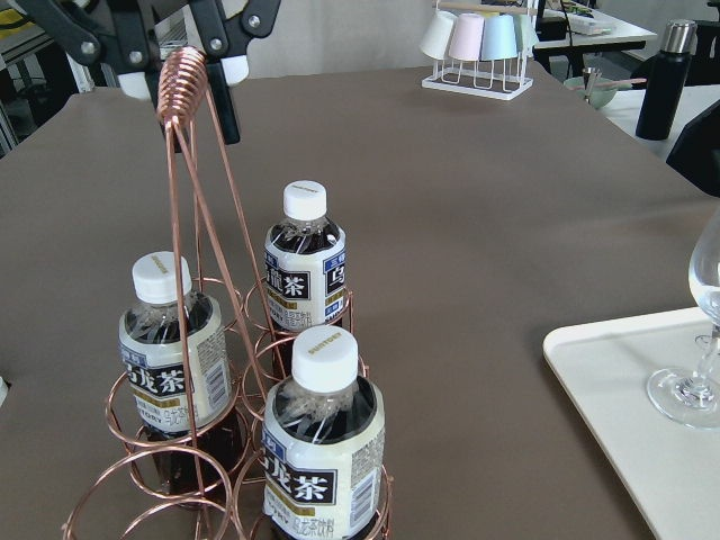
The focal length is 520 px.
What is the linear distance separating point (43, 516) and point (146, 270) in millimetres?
254

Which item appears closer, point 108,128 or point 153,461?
point 153,461

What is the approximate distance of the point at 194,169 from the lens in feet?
0.761

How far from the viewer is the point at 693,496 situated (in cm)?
39.3

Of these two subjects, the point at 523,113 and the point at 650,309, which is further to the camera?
the point at 523,113

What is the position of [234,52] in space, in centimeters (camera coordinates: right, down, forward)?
(-5.7, -9.8, 23.5)

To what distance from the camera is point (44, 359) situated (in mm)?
551

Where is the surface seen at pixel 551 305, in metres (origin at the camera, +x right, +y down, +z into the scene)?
(0.213, 0.042, 0.584)

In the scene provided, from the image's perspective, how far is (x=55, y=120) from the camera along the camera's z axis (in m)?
1.196

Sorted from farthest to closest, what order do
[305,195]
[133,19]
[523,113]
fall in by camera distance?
[523,113] > [305,195] > [133,19]

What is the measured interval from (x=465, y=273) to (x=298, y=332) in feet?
0.937

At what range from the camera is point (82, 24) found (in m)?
0.222

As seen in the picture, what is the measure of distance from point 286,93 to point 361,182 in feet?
1.777

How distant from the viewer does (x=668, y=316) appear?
54.8cm

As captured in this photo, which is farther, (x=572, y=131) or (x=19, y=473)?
(x=572, y=131)

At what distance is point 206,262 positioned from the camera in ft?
2.253

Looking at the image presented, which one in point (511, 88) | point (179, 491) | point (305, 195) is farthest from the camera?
point (511, 88)

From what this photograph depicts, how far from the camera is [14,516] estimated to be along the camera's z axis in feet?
1.335

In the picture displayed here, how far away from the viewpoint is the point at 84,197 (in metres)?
0.865

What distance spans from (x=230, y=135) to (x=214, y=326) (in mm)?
132

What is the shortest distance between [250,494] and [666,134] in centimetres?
119.3

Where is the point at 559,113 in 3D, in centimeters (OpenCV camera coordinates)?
(40.8, -32.0, 107.1)

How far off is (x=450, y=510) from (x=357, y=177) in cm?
59.0
